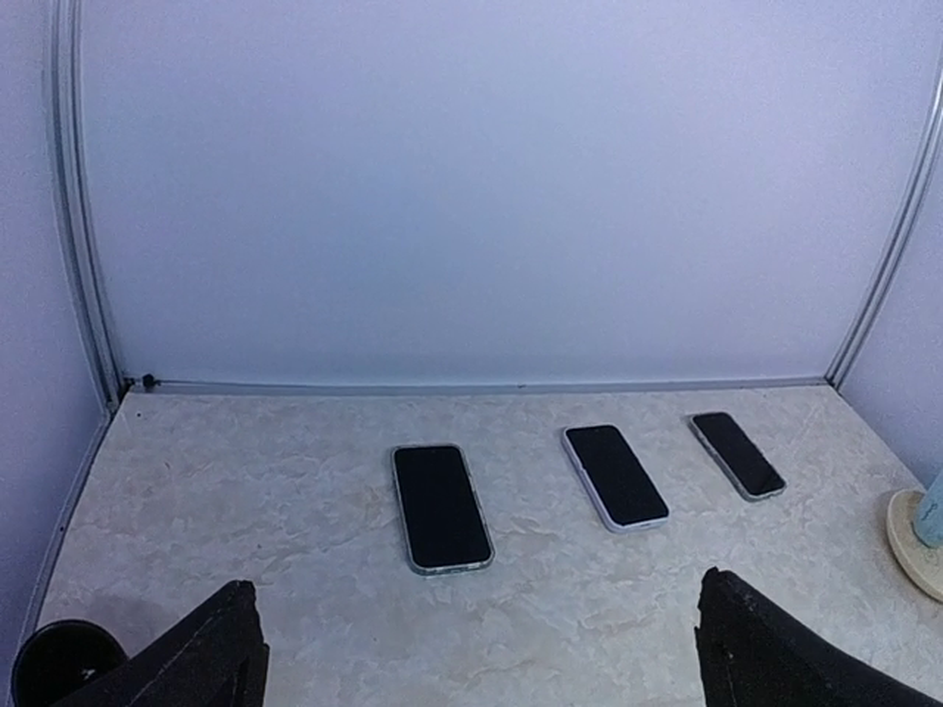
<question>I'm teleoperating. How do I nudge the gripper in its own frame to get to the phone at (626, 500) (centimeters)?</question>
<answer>You'd move 15.8 centimeters right, 26.8 centimeters down and 32.4 centimeters forward.</answer>
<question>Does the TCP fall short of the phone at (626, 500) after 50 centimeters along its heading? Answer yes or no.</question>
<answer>No.</answer>
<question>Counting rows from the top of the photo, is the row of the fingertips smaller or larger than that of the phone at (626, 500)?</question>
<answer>The row number is larger for the fingertips.</answer>
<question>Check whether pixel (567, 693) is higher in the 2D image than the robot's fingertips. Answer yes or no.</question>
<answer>No.</answer>
